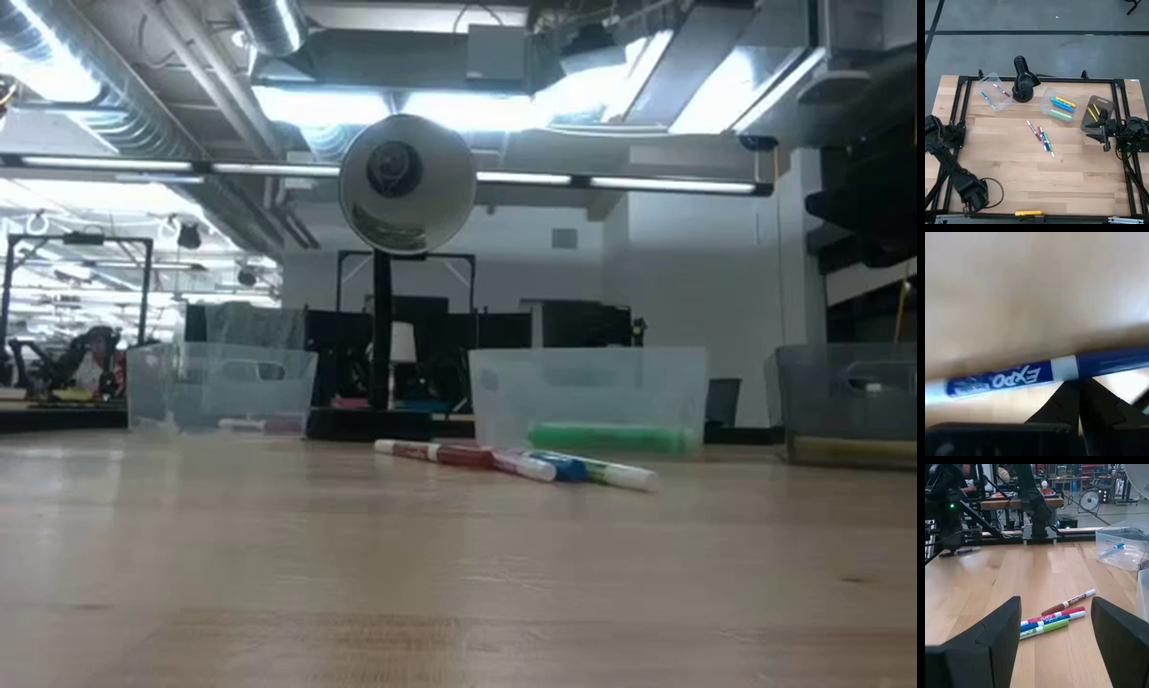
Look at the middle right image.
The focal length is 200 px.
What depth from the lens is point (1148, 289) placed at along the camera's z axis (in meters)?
0.084

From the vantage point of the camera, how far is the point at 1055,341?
0.101 metres

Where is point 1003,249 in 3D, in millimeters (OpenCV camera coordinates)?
(-11, -32, 70)

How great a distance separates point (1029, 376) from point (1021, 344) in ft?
0.053

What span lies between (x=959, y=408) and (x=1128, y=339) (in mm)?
106

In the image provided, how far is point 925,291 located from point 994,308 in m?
0.026

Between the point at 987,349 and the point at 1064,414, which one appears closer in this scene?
the point at 1064,414

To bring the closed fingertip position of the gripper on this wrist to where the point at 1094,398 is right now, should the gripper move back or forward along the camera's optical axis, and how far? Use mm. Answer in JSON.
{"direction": "back", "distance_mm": 37}

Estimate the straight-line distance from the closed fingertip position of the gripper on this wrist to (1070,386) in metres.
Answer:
0.024

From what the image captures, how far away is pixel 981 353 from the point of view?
10.1 centimetres

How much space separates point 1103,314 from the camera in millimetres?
92

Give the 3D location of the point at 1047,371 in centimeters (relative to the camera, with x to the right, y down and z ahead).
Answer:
(0.5, 1.3, 9.4)

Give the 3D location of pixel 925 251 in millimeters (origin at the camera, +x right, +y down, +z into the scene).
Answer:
(-36, -30, 69)

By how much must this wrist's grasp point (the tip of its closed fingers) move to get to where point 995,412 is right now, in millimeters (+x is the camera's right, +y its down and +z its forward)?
(-45, 24, 22)

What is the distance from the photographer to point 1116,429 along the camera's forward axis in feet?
0.158

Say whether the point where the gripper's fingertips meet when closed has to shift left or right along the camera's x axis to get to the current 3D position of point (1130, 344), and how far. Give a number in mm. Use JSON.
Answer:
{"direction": "right", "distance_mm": 33}

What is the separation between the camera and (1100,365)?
0.299 ft

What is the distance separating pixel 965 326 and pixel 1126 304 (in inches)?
2.87

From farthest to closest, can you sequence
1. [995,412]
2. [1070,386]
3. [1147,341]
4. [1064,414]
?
[995,412], [1147,341], [1070,386], [1064,414]

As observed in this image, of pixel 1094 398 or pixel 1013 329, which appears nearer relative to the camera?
pixel 1094 398

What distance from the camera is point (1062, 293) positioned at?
84mm

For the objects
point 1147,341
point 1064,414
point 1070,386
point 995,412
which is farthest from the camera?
point 995,412

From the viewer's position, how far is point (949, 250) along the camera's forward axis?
2.71 inches

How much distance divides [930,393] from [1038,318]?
6.7 centimetres

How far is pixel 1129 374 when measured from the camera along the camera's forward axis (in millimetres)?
116

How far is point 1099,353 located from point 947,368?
0.077 meters
